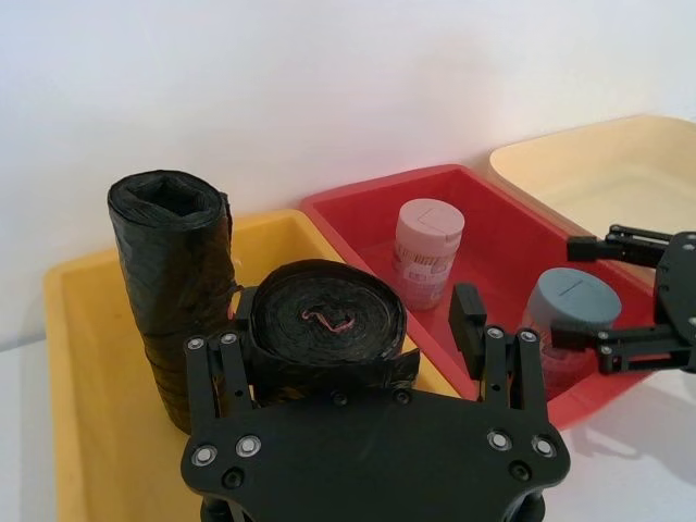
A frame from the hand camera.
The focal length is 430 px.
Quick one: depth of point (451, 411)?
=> It's 11.5cm away.
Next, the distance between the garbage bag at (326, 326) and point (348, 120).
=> Roughly 23.8cm in a straight line.
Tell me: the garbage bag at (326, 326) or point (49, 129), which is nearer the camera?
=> The garbage bag at (326, 326) is nearer the lens.
